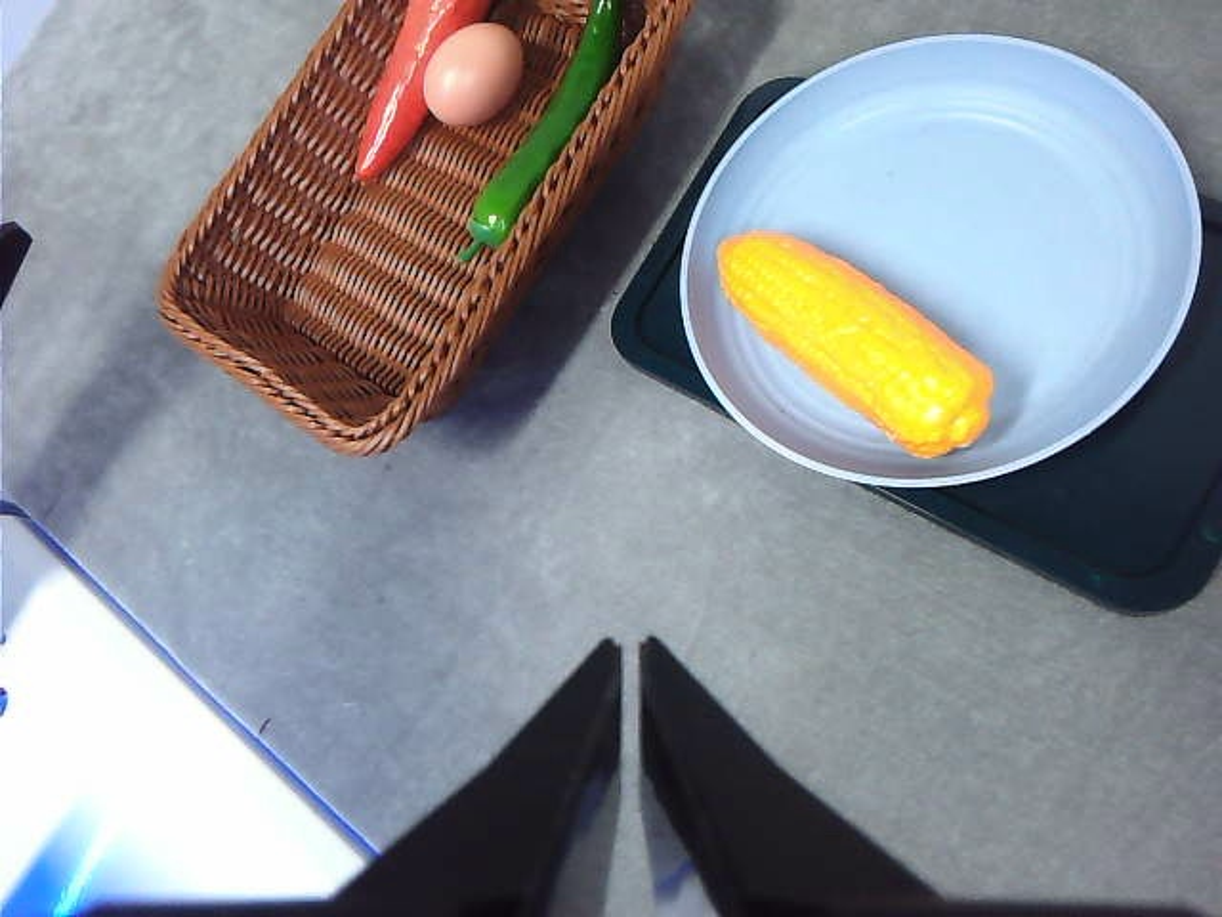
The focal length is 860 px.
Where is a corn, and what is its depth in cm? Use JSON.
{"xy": [854, 339], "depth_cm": 33.1}
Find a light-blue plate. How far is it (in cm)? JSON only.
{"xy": [1070, 132], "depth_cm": 35.7}
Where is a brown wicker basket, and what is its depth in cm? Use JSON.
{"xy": [287, 287], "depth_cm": 49.4}
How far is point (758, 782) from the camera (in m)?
0.081
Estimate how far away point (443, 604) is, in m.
0.413
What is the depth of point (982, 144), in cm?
37.7
